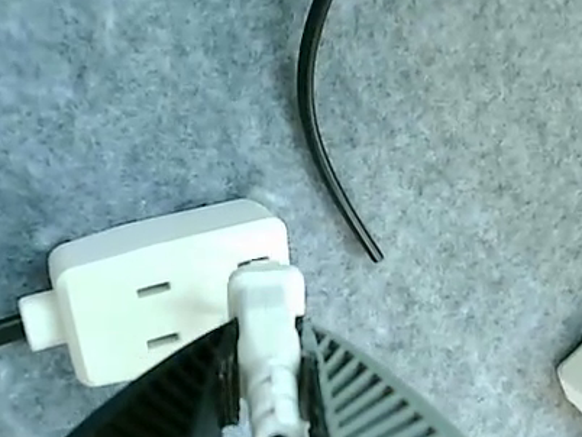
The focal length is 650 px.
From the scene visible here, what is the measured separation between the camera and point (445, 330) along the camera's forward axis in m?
0.200

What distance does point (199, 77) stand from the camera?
14.3cm

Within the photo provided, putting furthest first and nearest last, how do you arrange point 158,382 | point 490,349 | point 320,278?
point 490,349
point 320,278
point 158,382

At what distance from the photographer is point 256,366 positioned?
4.57 inches

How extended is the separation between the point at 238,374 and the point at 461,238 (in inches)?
3.74

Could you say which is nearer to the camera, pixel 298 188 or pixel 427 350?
pixel 298 188

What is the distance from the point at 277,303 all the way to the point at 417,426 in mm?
38

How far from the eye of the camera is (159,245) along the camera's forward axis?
132 mm

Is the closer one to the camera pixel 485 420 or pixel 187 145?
pixel 187 145

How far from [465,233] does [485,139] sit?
0.028m

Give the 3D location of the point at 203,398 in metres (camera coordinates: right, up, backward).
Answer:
(-0.014, -0.029, -0.105)

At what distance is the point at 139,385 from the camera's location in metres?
0.107

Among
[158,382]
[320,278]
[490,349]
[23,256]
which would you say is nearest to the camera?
[158,382]

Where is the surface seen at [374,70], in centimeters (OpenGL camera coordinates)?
(2.0, 3.6, -16.1)

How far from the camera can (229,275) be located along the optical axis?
13.7 cm

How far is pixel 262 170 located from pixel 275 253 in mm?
25

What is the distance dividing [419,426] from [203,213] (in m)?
0.072

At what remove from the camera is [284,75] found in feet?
0.497

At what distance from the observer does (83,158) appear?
13.8 cm

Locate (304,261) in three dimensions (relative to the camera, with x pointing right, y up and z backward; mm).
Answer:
(4, -11, -170)

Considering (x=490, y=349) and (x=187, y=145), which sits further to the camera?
(x=490, y=349)

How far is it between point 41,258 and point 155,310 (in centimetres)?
2.9

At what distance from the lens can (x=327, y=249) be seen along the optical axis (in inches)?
6.76
